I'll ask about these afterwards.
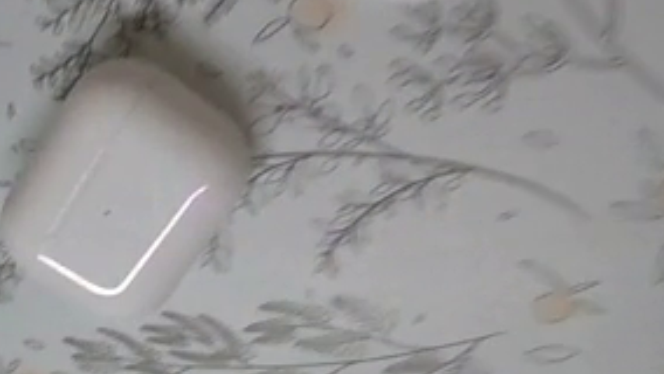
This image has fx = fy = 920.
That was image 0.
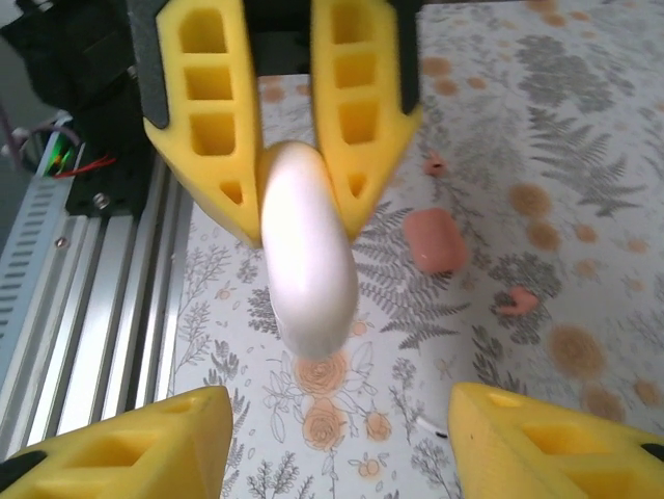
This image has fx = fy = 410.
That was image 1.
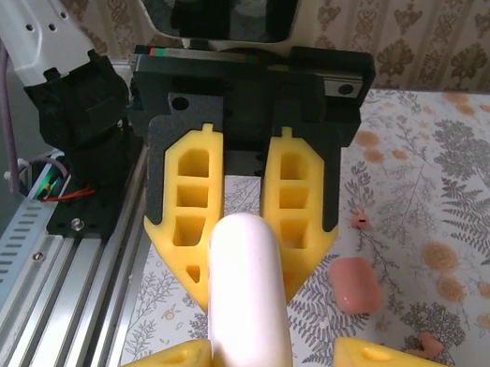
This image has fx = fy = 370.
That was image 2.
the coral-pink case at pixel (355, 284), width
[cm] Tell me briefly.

The real width of the coral-pink case at pixel (355, 284) is roughly 4.7cm.

